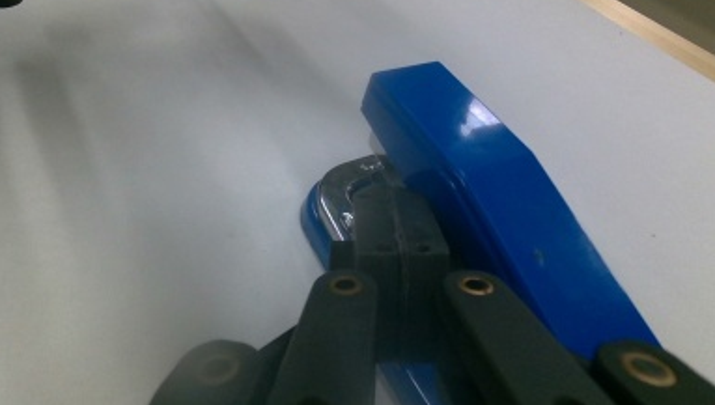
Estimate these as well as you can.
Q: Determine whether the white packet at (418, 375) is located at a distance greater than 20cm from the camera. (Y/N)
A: This image doesn't seem to have a white packet in it.
Q: Would pixel (96, 299) be farther from the viewpoint than pixel (488, 51)? (Y/N)
A: N
Q: Give the pixel coordinates of the blue stapler.
A: (486, 187)
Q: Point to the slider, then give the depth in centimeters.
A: I'd need a view that shows the slider, and this one doesn't.
